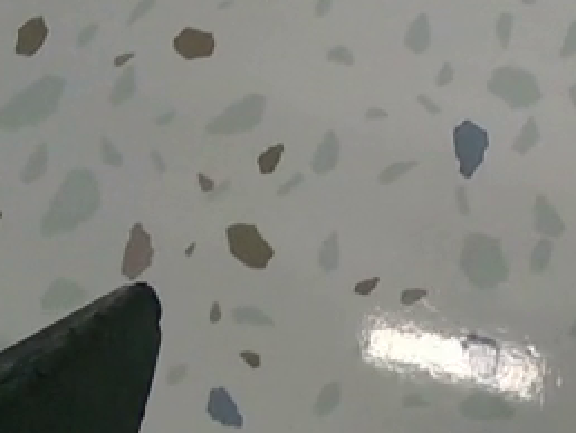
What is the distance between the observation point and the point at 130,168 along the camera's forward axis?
345 millimetres

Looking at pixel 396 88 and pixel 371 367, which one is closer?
pixel 371 367

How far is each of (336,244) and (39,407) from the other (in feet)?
0.63

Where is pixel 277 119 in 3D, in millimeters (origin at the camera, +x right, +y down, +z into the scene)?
(-3, -36, 330)

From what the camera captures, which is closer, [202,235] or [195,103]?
[202,235]

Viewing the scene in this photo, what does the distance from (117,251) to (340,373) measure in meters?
0.10

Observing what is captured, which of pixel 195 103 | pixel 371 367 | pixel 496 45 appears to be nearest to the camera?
pixel 371 367

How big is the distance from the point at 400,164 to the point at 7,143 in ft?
0.53

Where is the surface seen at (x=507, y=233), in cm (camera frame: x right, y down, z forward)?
(7.3, 0.6, 28.3)

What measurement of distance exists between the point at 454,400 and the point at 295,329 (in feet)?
0.19

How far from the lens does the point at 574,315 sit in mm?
266

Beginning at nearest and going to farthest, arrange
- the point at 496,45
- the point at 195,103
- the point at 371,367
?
the point at 371,367 < the point at 496,45 < the point at 195,103

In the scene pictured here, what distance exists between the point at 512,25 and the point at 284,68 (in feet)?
0.29

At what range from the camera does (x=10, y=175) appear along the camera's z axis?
14.29 inches

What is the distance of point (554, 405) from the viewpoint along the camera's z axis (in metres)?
0.26

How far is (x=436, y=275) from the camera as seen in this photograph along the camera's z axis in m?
0.29

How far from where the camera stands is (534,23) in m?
0.31

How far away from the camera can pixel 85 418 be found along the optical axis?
13.0 centimetres

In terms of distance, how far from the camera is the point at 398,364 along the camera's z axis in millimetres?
281

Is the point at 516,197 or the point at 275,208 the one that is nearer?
the point at 516,197

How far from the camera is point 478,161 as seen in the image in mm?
295

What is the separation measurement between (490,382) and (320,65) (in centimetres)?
13.6

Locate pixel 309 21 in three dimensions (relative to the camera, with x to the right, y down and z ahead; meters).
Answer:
(0.009, -0.076, 0.341)
